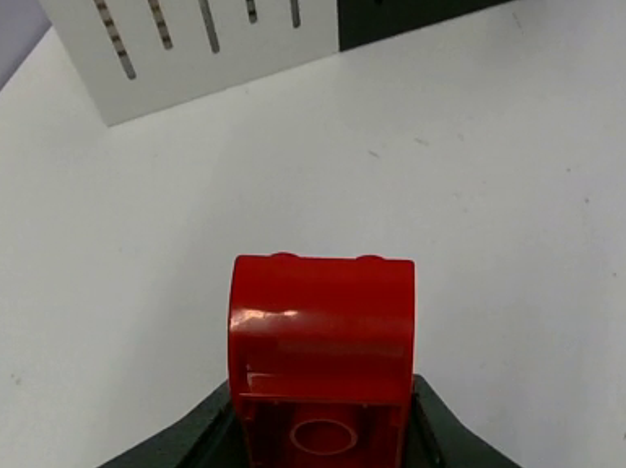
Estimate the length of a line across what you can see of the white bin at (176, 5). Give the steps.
Physical span ≈ 19.5 cm
Edge pixels: (51, 19), (337, 19)
Span in the image = 337 − 51 = 286 px
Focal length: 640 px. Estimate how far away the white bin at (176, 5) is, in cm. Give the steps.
Depth = focal length × physical span / span in the image = 640 × 19.5 / 286 = 43.6 cm
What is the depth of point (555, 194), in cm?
44.0
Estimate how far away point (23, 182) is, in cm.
45.1
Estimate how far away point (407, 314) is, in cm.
11.2
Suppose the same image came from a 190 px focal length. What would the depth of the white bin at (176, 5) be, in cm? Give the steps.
Depth = focal length × physical span / span in the image = 190 × 19.5 / 286 = 13.0 cm
